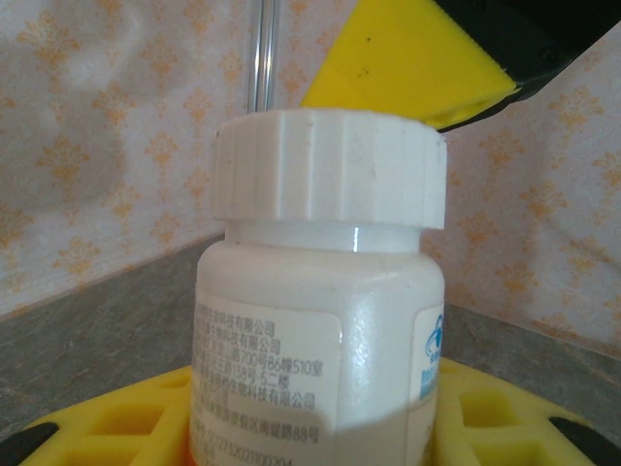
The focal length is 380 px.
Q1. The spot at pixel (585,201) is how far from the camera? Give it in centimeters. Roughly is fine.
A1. It's 51 cm away.

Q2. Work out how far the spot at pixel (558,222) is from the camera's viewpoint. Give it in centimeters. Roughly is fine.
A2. It's 53 cm away.

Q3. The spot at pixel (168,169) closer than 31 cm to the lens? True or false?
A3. false

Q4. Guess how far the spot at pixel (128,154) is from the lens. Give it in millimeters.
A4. Somewhere near 512 mm.

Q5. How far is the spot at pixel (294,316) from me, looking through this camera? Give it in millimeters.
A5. 53 mm from the camera.

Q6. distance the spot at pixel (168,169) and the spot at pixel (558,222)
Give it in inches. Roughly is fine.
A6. My estimate is 22 in.

